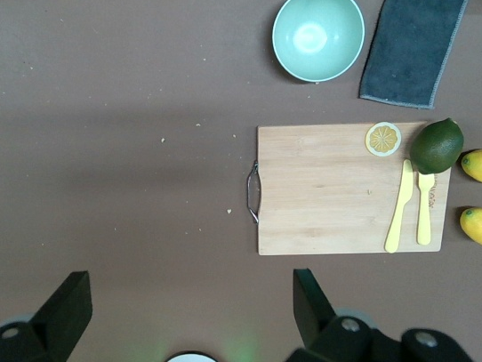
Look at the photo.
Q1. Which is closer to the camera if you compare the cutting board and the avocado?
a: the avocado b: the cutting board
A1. a

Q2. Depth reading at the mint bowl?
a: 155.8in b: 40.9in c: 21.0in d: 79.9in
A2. c

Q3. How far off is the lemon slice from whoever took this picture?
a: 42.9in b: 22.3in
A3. b

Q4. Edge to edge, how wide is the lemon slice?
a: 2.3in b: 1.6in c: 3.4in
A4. a

